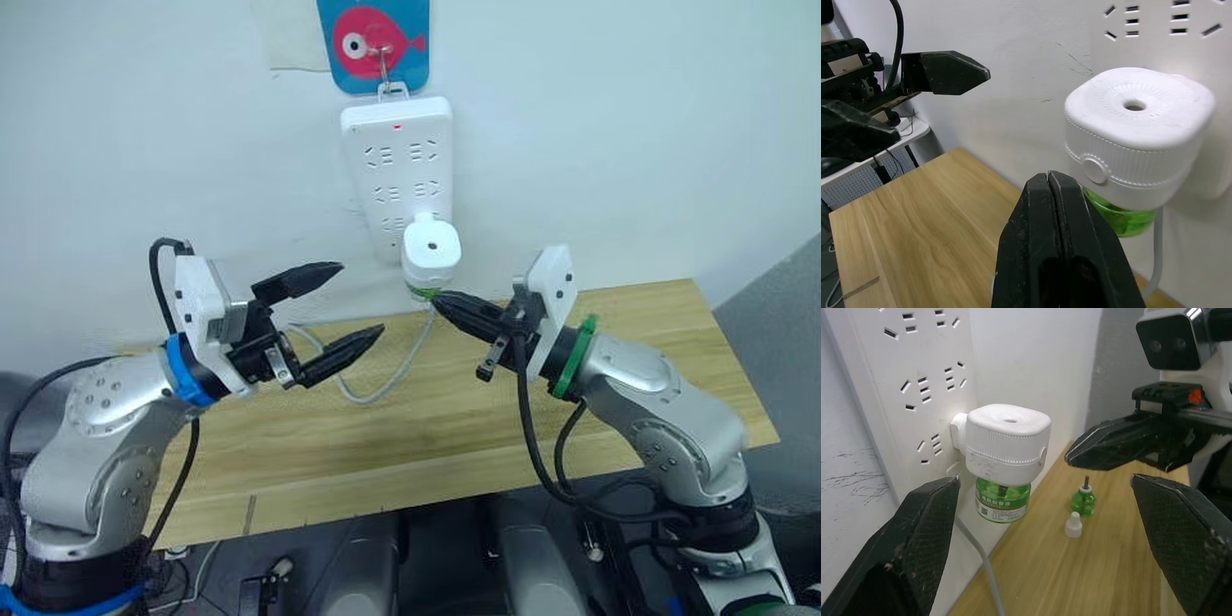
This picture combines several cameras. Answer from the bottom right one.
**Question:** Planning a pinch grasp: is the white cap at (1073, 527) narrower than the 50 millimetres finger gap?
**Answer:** Yes

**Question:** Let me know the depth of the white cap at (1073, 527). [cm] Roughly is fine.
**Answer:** Roughly 40 centimetres

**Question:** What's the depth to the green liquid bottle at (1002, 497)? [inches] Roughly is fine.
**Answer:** Roughly 7 inches

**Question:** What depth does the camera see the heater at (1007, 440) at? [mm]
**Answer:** Roughly 156 millimetres

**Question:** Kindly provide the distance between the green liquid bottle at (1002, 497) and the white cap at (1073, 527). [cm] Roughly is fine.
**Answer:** Roughly 25 centimetres

